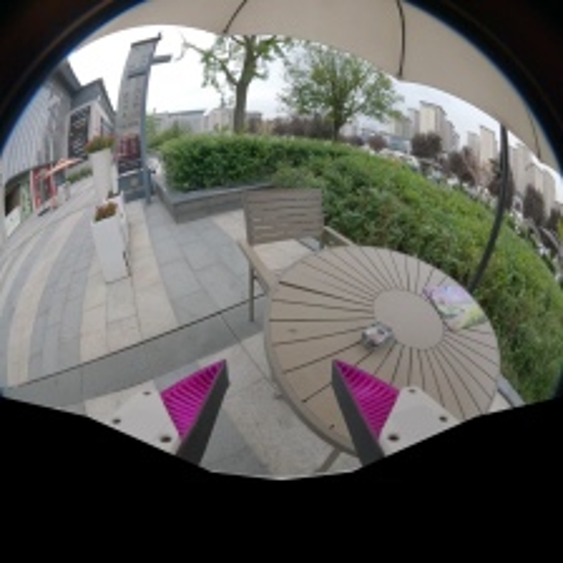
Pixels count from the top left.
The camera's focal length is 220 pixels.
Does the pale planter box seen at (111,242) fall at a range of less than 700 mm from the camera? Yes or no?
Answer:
No
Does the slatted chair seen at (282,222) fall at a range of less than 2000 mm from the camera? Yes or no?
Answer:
Yes
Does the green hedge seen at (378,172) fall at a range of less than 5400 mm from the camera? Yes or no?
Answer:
Yes
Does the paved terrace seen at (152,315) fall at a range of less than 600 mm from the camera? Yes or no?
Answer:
No
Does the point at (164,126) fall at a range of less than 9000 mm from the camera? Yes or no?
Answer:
Yes
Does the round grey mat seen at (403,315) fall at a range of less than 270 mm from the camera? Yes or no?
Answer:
No
